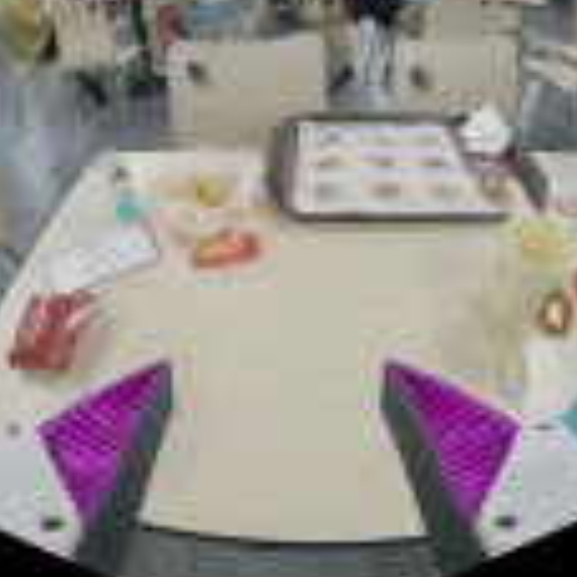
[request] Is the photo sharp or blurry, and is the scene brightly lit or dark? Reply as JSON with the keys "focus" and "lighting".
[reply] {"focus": "blurry", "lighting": "brightly lit"}
[request] At what distance from the camera does the pale table at column 280, row 341 appear?
[reply] The camera depth at the pale table at column 280, row 341 is 46.5 centimetres.
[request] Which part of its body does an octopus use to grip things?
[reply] An octopus grips things with the suckers on its arms.
[request] need distance pixel column 331, row 134 to the pale table at column 280, row 341
[reply] The Euclidean distance from pixel column 331, row 134 to the pale table at column 280, row 341 measures 43.1 centimetres.
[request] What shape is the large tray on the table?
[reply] Rectangular with rounded corners
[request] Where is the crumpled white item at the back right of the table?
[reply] The crumpled white item is on the back right corner of the tray.
[request] So is the tray at column 387, row 164 further from the camera than 29 centimetres, would you say?
[reply] yes
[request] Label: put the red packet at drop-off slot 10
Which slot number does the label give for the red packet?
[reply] The label gives slot 10 for the red packet.
